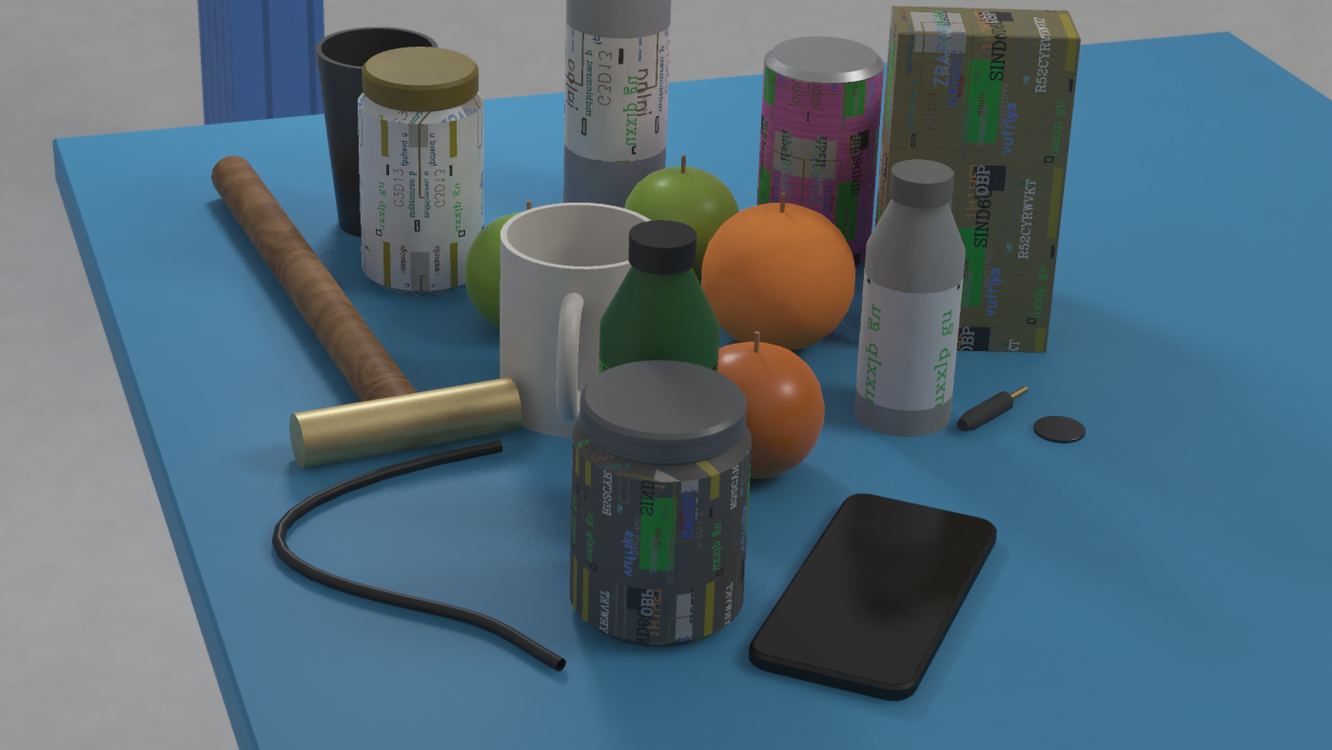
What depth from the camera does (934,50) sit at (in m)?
1.305

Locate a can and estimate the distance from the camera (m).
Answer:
(822, 131), 1.415 m

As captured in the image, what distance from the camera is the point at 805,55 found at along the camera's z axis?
142.7cm

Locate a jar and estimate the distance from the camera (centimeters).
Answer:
[659,503], 108.1 centimeters

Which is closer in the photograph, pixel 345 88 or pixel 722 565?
pixel 722 565

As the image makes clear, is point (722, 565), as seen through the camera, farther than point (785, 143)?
No

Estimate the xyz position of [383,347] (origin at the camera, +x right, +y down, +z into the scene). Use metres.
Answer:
(-0.144, -0.014, 1.323)

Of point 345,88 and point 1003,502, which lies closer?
point 1003,502

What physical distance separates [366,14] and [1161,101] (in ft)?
8.965

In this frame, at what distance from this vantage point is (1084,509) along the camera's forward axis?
1.238 m

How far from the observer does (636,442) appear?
1.073 m

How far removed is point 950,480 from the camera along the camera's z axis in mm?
1259

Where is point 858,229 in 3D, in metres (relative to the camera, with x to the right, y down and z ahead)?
(0.108, -0.081, 1.453)

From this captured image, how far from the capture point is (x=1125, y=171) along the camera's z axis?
1.612 m

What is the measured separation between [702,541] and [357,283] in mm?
406

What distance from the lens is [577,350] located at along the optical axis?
1.230m

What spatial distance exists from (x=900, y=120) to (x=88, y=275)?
18.99 inches

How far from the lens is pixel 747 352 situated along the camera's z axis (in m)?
1.234

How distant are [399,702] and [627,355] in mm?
187
